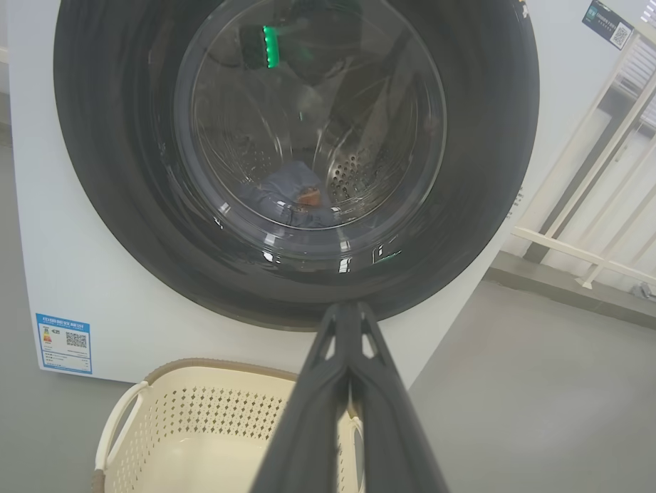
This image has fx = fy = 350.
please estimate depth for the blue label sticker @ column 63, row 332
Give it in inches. 16.8 in
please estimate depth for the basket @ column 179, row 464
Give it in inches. 17.6 in
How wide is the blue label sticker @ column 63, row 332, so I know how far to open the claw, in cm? 6.4 cm
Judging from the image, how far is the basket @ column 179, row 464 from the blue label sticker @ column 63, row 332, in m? 0.227 m
